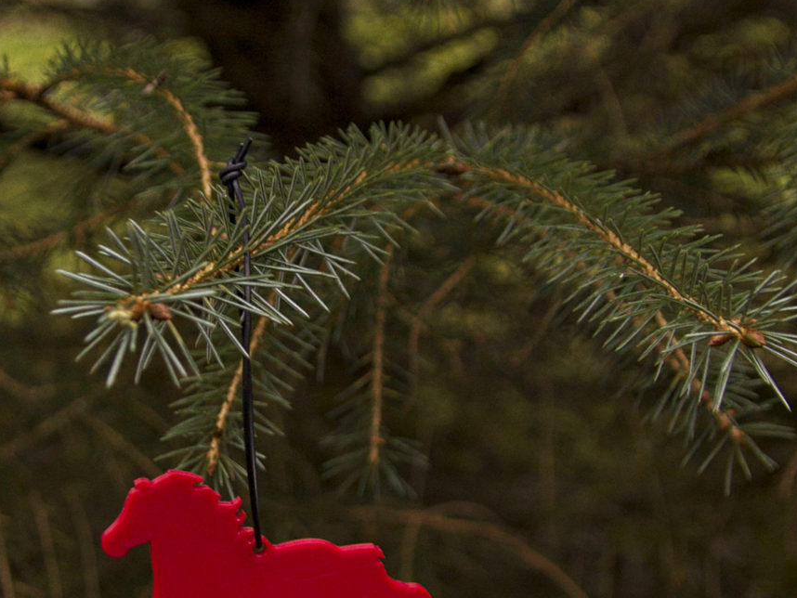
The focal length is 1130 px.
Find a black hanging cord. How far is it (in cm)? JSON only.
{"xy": [245, 339], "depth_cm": 24.7}
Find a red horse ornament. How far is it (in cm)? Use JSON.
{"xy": [254, 591], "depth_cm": 27.1}
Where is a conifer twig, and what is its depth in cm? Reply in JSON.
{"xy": [513, 545], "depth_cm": 45.0}
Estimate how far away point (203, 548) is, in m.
0.258
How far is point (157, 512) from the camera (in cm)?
24.7
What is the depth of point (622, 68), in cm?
52.1
